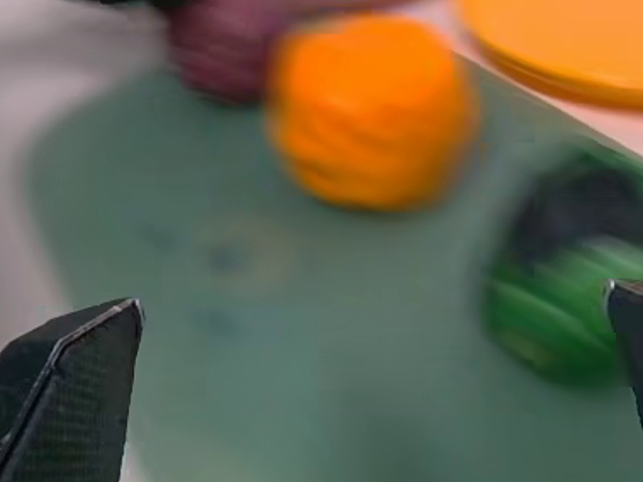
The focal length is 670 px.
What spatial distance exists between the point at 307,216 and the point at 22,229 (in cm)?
11.8

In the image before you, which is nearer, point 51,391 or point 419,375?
point 51,391

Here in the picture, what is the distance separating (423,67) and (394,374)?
99mm

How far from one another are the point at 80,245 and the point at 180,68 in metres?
0.090

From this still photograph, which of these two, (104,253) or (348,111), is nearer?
(348,111)

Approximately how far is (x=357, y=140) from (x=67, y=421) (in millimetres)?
162

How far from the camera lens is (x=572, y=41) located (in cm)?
32.9

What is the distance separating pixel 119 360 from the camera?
8.9 cm

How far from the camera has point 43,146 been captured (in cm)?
31.4

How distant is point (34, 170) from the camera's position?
30.1cm

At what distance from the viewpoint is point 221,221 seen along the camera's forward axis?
0.259 m

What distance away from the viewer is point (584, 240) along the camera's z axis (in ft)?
0.516

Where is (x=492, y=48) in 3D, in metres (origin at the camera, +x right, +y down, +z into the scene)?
(0.080, -0.090, 0.318)

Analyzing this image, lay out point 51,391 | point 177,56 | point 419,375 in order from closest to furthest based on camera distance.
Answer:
point 51,391, point 419,375, point 177,56

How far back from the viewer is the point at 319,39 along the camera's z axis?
233mm

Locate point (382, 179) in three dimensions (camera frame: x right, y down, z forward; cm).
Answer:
(2.0, -2.0, 22.4)

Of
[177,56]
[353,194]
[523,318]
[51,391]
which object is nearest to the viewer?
[51,391]

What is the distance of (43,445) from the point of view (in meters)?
0.064

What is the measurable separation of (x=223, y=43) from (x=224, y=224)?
0.260ft

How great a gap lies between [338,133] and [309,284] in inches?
2.03

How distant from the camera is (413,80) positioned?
217 mm

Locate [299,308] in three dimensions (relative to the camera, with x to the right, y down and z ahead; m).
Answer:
(-0.007, 0.022, 0.222)

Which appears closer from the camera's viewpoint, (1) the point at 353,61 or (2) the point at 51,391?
(2) the point at 51,391
